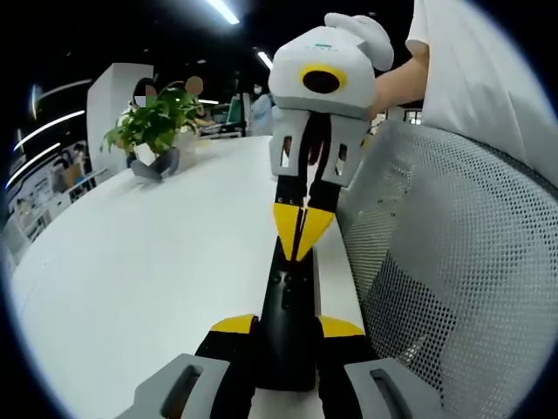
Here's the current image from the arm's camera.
**Point (302, 145) — depth in centimetres? Use a full sentence.**
Point (302, 145) lies at roughly 14.3 centimeters from the camera.

**Point (445, 231) — depth in centimetres? Use a full sentence.**
Point (445, 231) lies at roughly 10.5 centimeters from the camera.

**Point (399, 207) — depth in centimetres? Use a full sentence.**
Point (399, 207) lies at roughly 16.2 centimeters from the camera.

**Point (242, 207) — depth in centimetres? Use a full sentence.**
Point (242, 207) lies at roughly 28.2 centimeters from the camera.

**Point (427, 179) — depth in centimetres? Use a full sentence.**
Point (427, 179) lies at roughly 13.5 centimeters from the camera.

